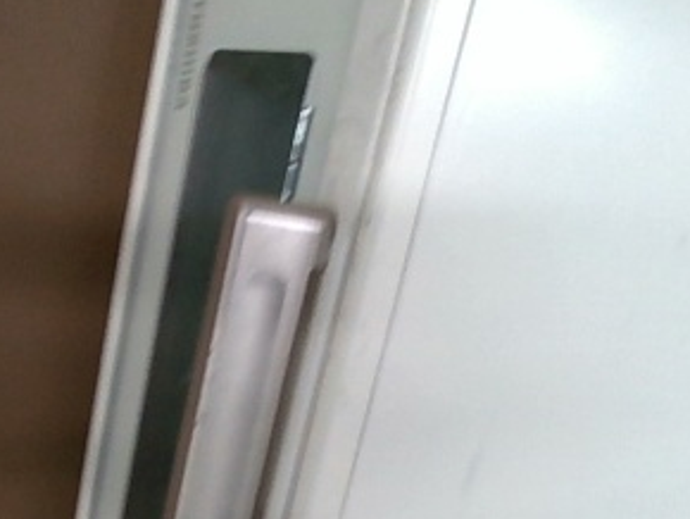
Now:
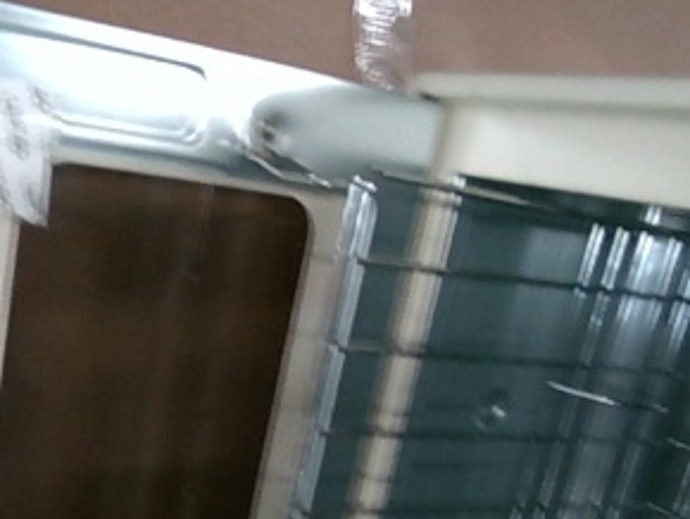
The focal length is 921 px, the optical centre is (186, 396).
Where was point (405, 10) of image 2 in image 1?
out of view
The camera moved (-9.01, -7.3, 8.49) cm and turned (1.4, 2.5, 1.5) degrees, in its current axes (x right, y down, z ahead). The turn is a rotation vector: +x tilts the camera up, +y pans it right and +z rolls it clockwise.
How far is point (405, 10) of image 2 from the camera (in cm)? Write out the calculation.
Same point in image 1: out of view, so can't triangulate
Estimated depth ≈ 30.9 cm
